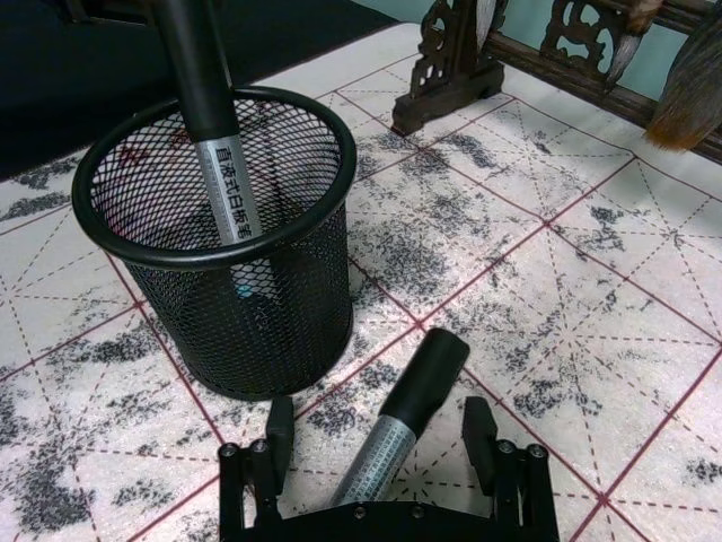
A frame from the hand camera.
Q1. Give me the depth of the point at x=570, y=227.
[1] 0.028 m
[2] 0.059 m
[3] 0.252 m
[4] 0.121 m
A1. 3

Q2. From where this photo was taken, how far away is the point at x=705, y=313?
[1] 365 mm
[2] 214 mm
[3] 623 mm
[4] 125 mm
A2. 2

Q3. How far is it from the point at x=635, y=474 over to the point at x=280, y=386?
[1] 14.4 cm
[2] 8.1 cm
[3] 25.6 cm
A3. 1

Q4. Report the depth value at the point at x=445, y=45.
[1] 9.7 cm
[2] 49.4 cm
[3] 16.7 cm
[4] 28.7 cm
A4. 4

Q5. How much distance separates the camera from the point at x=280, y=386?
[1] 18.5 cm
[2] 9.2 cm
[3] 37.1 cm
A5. 1

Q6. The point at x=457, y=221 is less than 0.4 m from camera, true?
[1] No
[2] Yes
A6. 2

